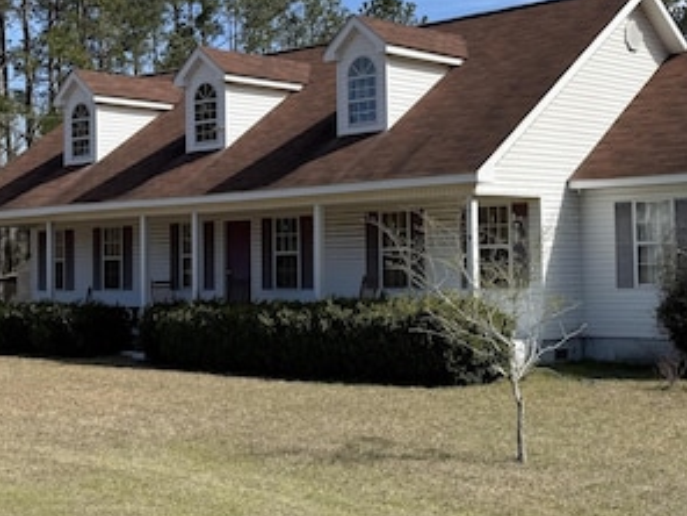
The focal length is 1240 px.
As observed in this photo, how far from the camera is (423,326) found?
17779 millimetres

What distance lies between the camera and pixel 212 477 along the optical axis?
1077cm

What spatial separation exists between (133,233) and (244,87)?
4784mm

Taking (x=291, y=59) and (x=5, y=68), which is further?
(x=5, y=68)

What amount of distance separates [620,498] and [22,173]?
24201mm

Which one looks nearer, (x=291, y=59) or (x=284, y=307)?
(x=284, y=307)

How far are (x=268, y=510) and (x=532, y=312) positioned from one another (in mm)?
10621

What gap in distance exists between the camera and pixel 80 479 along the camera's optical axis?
35.2ft

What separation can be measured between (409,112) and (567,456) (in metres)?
11.8

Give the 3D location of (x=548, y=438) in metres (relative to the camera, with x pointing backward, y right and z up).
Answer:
(-12.61, 2.10, -1.84)

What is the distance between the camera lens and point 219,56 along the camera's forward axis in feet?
83.1

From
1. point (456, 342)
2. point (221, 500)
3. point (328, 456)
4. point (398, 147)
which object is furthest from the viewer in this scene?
point (398, 147)

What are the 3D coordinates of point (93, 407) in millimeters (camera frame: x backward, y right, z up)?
(-15782, -3053, -1836)

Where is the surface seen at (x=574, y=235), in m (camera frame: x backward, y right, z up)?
(-20.89, 3.93, 0.37)

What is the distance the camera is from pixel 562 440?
12.4 meters

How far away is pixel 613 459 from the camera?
37.1 feet

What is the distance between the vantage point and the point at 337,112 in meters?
23.2

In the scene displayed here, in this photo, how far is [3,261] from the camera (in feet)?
143

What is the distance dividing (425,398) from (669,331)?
4.92 metres

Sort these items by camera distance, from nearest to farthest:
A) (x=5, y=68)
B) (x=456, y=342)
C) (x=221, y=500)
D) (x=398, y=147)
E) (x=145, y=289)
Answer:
(x=221, y=500) → (x=456, y=342) → (x=398, y=147) → (x=145, y=289) → (x=5, y=68)

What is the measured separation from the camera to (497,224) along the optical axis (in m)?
20.8

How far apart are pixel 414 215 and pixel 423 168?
2.68m

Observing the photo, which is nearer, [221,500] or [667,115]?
[221,500]
